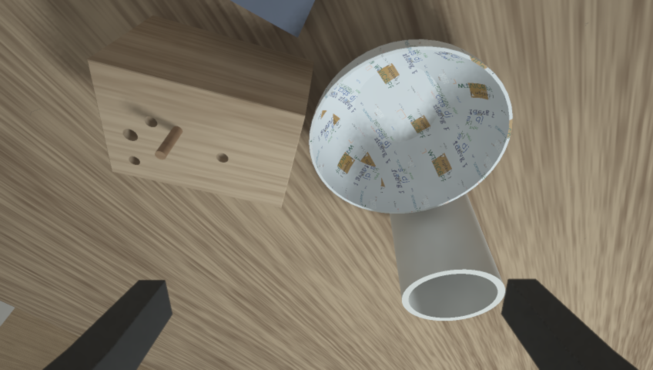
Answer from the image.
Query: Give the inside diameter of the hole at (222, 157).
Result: approx. 0.007 metres
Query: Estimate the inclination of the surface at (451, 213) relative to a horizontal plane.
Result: approx. 90 degrees
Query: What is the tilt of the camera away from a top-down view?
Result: approx. 42 degrees
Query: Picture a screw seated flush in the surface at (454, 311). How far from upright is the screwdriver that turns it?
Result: approx. 90 degrees
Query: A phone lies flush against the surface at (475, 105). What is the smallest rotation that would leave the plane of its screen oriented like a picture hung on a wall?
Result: approx. 36 degrees
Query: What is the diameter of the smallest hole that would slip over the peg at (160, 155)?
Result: approx. 0.006 metres
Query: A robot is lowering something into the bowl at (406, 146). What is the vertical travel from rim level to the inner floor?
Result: approx. 0.052 metres
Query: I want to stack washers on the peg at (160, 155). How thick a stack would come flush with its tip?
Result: approx. 0.024 metres
